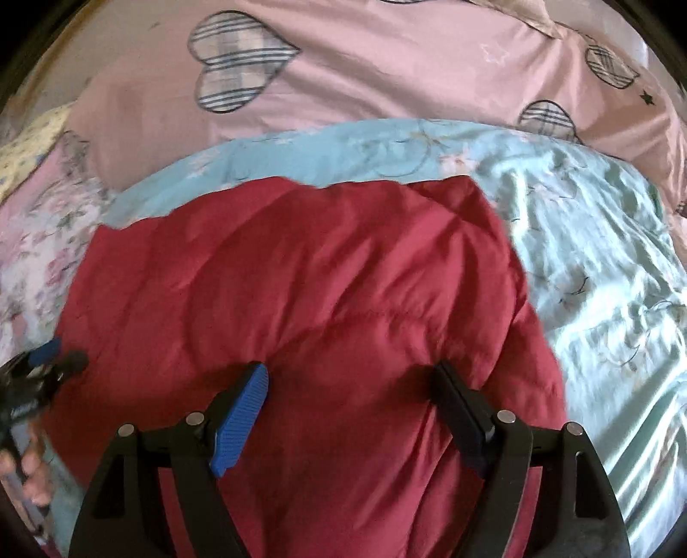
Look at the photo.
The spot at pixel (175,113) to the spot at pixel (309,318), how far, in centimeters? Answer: 50.8
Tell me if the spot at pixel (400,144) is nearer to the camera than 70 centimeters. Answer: yes
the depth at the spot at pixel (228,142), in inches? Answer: 15.7
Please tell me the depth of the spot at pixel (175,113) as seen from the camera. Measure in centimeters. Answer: 32.6
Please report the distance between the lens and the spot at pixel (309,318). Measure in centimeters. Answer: 11.7
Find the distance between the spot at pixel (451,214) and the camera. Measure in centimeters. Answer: 16.1
